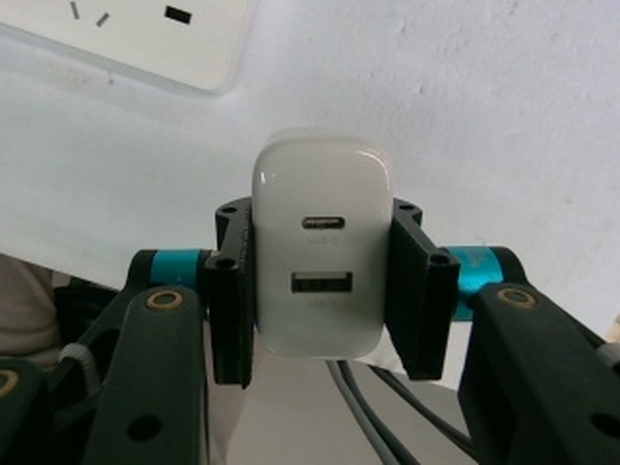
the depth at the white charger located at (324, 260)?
Approx. 0.101 m.

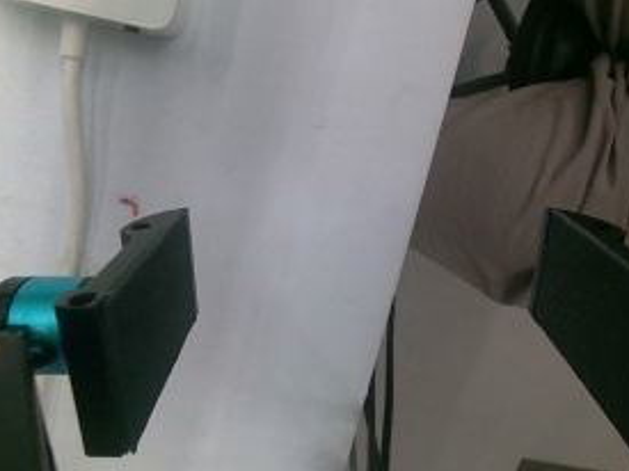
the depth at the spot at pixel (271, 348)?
Approx. 0.280 m.

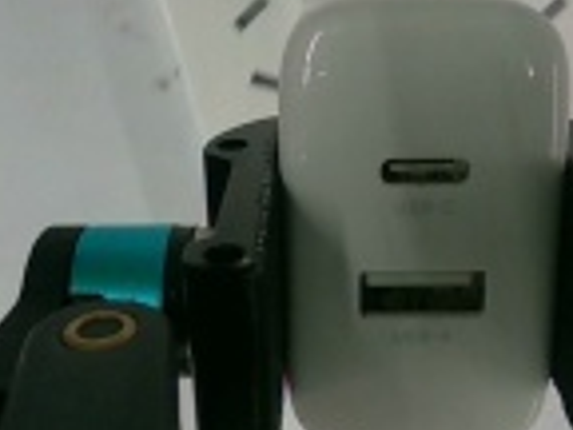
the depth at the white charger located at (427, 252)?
Approx. 0.096 m.

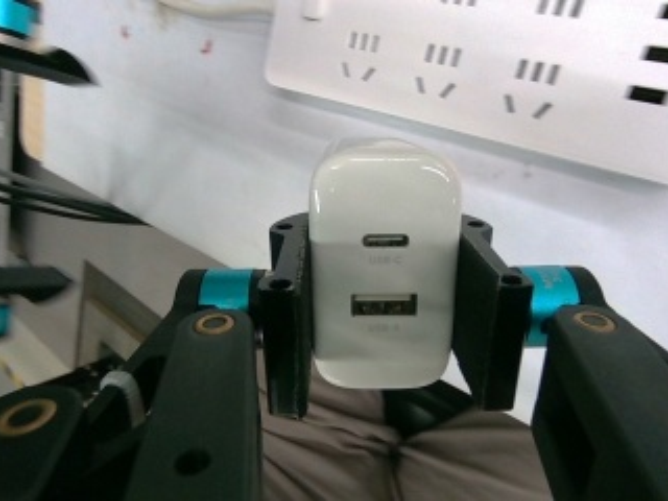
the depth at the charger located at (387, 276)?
Approx. 0.099 m.

